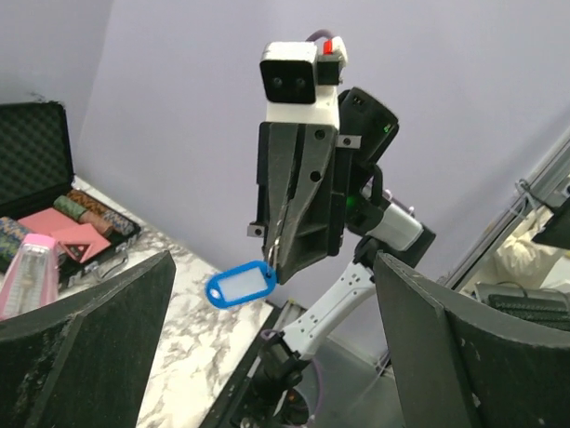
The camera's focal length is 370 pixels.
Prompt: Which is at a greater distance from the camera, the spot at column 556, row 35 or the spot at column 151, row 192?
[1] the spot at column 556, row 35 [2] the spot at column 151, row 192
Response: [2] the spot at column 151, row 192

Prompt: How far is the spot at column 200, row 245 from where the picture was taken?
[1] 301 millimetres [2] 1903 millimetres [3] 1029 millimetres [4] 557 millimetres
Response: [3] 1029 millimetres

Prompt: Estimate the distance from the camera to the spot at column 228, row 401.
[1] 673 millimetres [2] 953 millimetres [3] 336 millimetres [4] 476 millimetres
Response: [1] 673 millimetres

